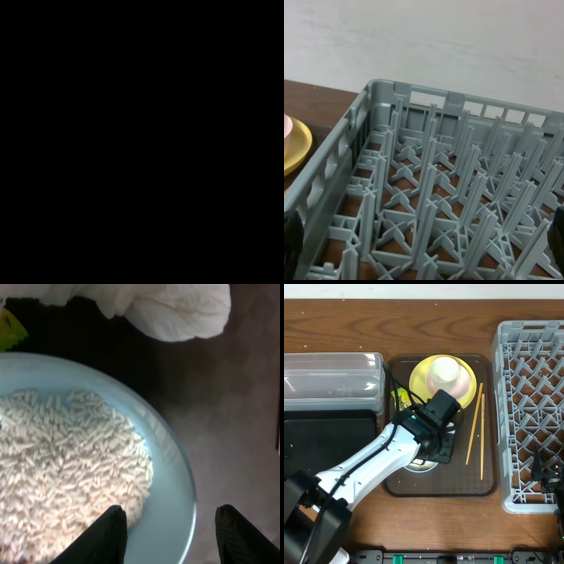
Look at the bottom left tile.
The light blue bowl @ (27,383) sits 3.1 inches from the gripper's fingertips.
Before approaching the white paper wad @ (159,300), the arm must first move 0.1 inches to the left and 2.8 inches up.
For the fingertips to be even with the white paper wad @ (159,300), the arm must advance 1.6 inches.
